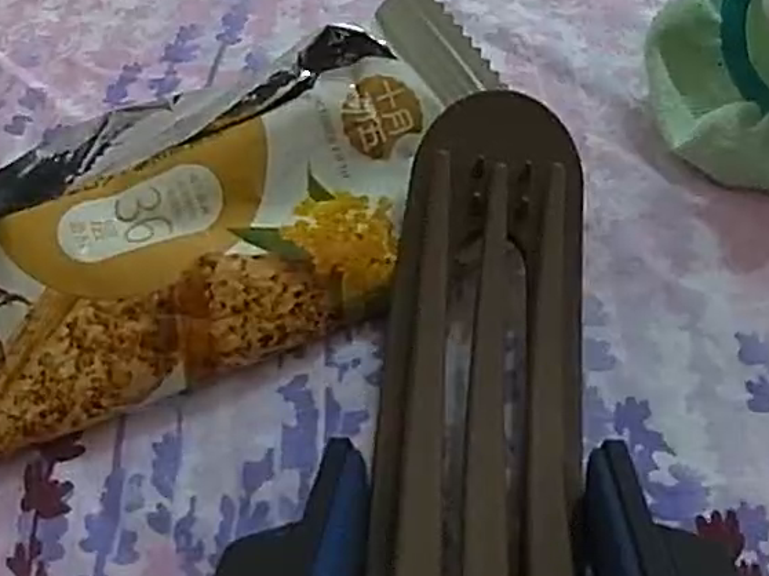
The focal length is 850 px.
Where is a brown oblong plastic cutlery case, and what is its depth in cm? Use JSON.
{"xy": [483, 394], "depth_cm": 11.8}
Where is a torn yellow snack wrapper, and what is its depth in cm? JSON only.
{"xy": [110, 270], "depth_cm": 12.6}
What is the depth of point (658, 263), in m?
0.152
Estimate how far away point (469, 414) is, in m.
0.116
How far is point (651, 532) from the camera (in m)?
0.094
